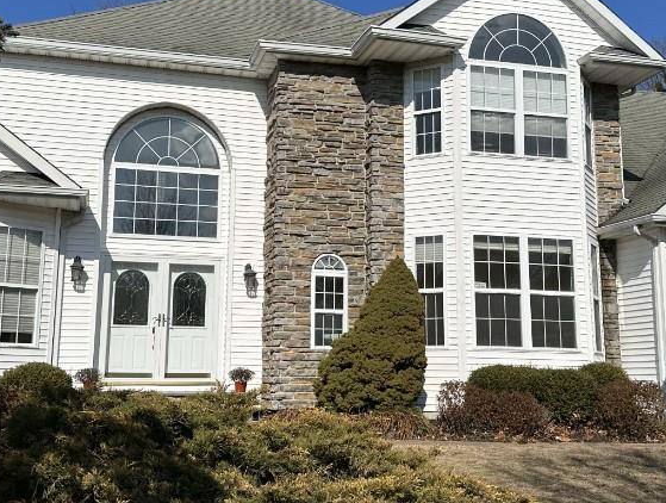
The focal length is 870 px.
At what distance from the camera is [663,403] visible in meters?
14.1

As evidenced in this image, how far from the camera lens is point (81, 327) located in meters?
15.1

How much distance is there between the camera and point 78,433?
18.0 feet

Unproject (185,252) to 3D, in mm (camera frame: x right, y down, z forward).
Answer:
(-2725, 2, 16077)

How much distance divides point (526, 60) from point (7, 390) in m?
12.1

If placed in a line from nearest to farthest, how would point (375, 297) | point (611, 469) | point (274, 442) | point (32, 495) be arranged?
1. point (32, 495)
2. point (274, 442)
3. point (611, 469)
4. point (375, 297)

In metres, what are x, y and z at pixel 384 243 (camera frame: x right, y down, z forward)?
(0.90, -0.14, 15.33)

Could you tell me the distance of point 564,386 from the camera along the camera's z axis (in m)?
14.0

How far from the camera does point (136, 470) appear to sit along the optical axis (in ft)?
17.0

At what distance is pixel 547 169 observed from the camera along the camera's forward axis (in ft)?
50.7

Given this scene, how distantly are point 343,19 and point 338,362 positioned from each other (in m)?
7.49

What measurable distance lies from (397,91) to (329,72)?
1.29m

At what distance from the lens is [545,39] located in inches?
622

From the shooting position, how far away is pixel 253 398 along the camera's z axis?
751 centimetres

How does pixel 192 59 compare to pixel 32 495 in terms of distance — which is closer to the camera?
pixel 32 495

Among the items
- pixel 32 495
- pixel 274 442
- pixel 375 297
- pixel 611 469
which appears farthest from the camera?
pixel 375 297

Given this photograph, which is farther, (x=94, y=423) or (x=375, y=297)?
(x=375, y=297)

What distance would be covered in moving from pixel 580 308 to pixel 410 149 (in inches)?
161

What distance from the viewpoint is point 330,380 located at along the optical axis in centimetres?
1407

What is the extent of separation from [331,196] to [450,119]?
8.21 feet

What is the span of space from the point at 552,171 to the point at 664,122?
6.85m

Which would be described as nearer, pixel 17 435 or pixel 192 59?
pixel 17 435

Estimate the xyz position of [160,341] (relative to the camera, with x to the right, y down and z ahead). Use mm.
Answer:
(-3140, 1626, 15890)
